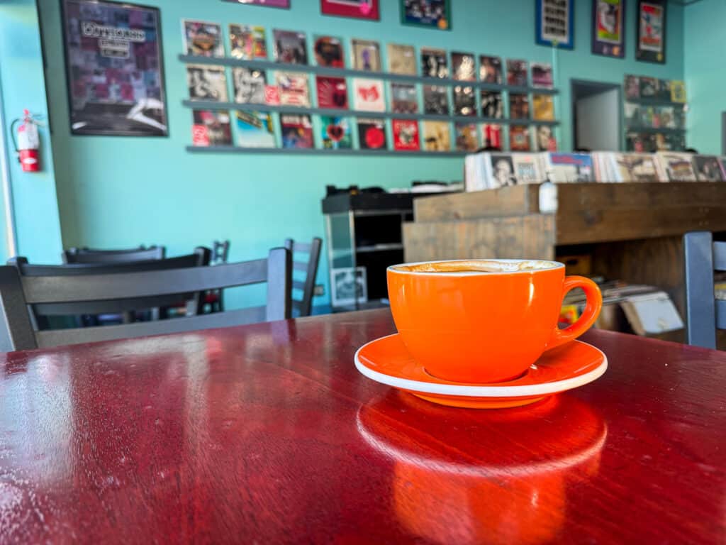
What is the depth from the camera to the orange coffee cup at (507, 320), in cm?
35.2
